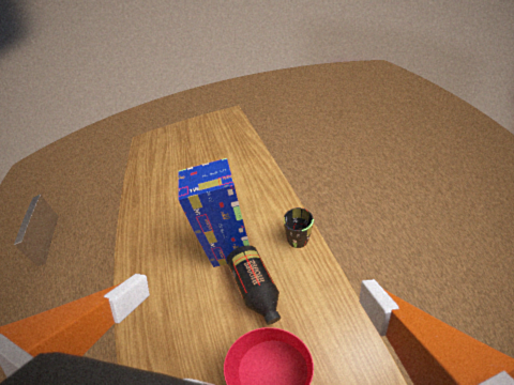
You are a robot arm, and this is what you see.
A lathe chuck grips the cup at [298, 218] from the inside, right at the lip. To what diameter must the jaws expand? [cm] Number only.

6.0

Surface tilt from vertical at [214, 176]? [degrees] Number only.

90

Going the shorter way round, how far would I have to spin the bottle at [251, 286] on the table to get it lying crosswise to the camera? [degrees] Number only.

67

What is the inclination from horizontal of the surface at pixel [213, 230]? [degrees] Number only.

90

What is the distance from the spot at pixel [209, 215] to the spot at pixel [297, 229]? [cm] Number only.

24.3

